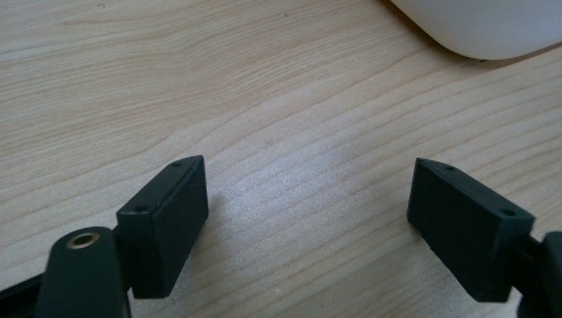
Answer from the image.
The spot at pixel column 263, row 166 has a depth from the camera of 4 inches.
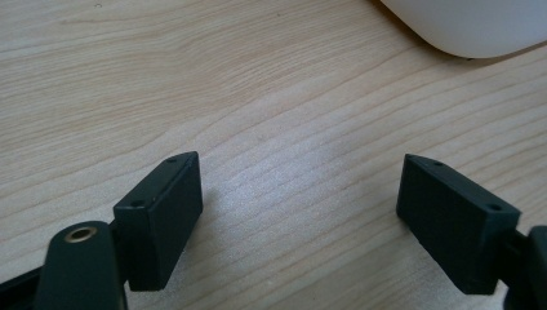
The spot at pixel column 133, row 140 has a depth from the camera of 5 inches.
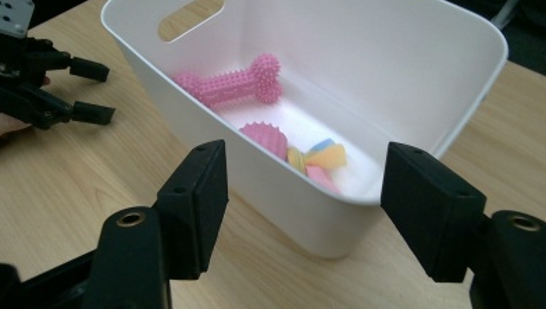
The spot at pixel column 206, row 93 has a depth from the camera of 13 inches.
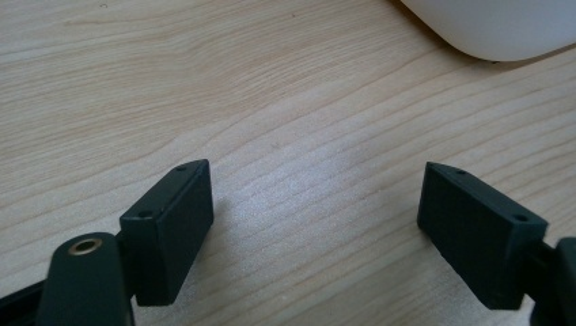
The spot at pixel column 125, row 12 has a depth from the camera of 6 inches.
